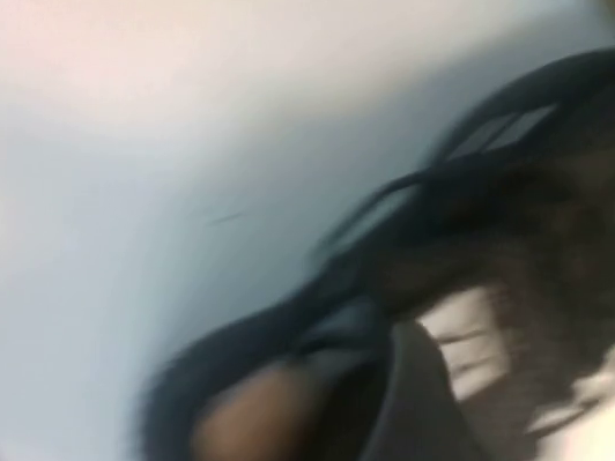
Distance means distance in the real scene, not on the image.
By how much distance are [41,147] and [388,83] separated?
13.4 cm

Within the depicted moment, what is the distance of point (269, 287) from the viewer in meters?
0.268

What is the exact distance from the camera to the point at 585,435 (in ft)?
0.932

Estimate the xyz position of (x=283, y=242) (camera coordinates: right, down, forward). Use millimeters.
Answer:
(-9, 4, 269)

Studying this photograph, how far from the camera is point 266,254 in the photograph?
26.8 cm

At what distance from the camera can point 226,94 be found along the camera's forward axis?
266 millimetres

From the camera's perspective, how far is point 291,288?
10.58 inches

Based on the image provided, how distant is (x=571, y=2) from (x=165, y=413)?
0.227m

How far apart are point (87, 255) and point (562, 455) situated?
8.00 inches

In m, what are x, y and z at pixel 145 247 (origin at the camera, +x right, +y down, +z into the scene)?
(-0.061, 0.007, 0.262)

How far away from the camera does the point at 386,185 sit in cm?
27.4

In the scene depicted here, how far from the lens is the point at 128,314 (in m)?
0.261

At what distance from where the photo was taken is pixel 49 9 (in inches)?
10.14

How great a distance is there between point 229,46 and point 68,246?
97mm

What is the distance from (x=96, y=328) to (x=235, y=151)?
0.085 meters

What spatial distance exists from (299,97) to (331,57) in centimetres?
2.0

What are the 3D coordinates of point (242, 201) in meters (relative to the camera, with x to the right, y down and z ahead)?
(-0.025, -0.011, 0.267)

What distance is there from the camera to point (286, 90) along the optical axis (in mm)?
270
